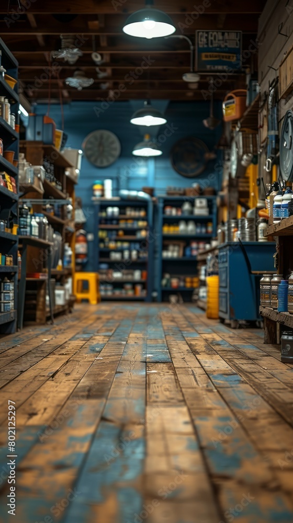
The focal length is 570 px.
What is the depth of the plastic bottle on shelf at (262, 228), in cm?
635.9
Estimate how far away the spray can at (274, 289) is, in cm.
453.1
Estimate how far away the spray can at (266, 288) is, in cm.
477.1
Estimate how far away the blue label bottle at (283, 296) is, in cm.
420.7
